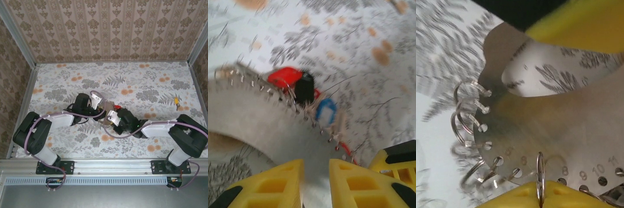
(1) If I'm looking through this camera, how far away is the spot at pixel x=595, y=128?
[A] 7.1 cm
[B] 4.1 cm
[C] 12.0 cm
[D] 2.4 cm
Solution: [C]
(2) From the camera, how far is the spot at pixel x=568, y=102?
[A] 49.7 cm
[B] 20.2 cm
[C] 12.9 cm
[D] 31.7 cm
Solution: [C]
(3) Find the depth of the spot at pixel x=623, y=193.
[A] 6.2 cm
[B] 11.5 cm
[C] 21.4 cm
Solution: [B]
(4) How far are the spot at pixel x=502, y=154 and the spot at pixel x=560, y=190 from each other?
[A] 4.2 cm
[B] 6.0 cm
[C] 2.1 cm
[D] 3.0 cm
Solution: [A]
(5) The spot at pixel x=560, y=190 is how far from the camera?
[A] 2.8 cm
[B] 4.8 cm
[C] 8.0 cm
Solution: [C]
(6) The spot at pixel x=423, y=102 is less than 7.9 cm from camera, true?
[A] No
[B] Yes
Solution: [A]
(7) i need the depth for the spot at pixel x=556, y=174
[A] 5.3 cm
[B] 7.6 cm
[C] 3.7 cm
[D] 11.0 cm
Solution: [D]
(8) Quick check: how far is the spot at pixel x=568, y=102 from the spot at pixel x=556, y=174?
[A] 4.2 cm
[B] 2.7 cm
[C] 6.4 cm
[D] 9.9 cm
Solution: [A]
